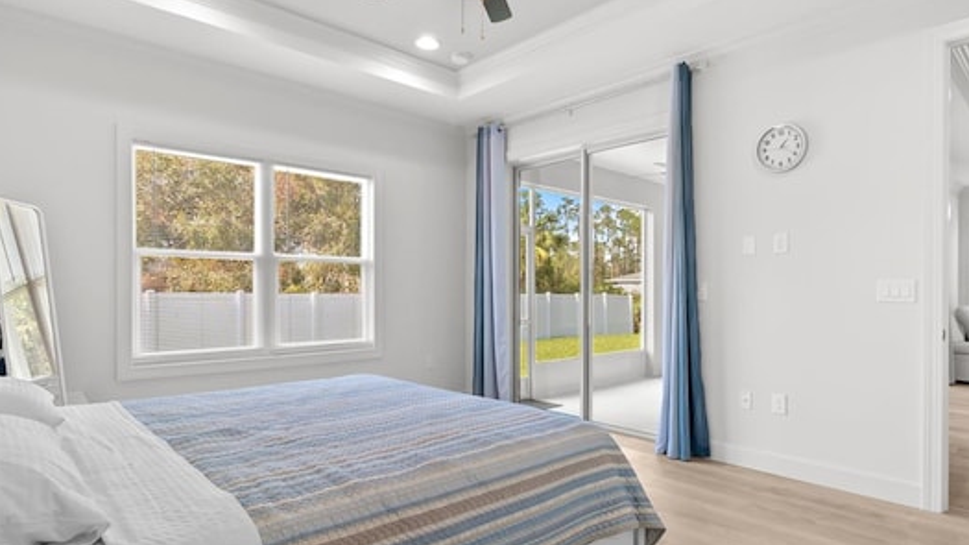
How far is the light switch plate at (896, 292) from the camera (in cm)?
303.5
